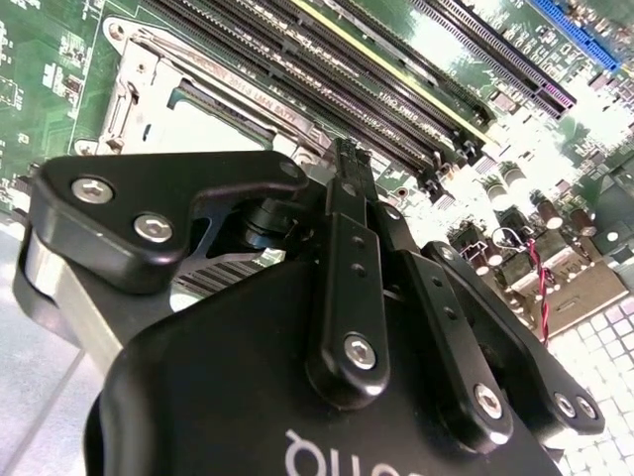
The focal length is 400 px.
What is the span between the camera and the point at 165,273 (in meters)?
0.074

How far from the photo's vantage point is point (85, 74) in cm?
15.2

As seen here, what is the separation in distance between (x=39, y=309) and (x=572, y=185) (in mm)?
193

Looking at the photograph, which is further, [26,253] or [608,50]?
[608,50]

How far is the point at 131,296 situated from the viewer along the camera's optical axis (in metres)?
0.075

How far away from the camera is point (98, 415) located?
5.8 centimetres

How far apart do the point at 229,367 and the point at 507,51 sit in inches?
5.07

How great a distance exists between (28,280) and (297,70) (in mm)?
108

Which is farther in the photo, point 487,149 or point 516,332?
point 487,149

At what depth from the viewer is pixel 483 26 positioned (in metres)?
0.124

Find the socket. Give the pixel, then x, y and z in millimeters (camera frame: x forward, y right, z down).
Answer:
[199,119], at (153, -45, -46)

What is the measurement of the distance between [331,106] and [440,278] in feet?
0.268

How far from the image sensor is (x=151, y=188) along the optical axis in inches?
3.27

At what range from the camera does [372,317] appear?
0.078m

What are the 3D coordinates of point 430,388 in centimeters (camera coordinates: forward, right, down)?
(7.9, 2.3, 3.1)

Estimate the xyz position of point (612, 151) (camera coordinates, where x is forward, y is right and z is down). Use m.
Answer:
(0.156, 0.120, -0.034)

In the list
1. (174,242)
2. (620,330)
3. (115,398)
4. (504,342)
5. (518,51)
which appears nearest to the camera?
(115,398)

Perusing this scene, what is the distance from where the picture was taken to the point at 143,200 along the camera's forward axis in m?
0.079
